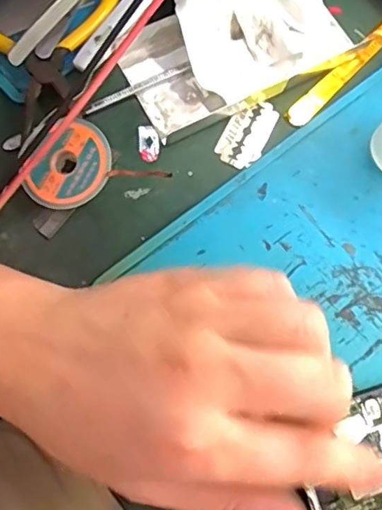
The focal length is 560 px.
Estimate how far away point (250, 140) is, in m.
0.30
